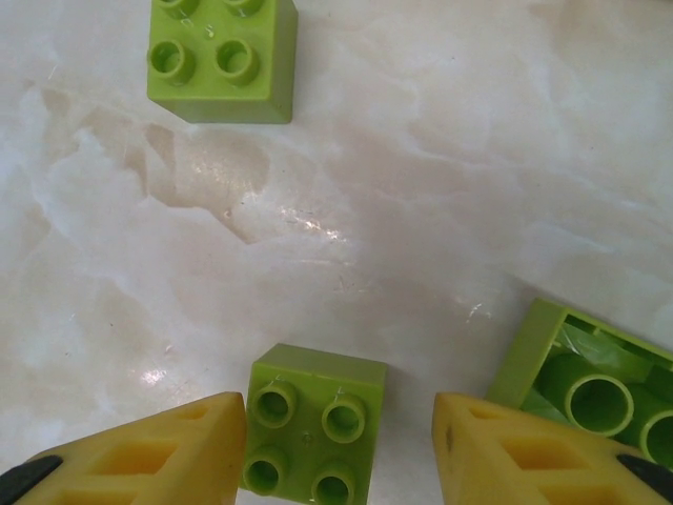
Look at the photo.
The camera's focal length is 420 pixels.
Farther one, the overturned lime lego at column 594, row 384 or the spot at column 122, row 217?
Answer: spot at column 122, row 217
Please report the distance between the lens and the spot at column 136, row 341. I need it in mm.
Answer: 123
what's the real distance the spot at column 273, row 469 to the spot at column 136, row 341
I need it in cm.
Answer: 5.8
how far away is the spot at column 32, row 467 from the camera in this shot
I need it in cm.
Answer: 6.1
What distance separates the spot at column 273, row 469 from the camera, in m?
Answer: 0.096
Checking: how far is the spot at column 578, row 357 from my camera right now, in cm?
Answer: 9.6
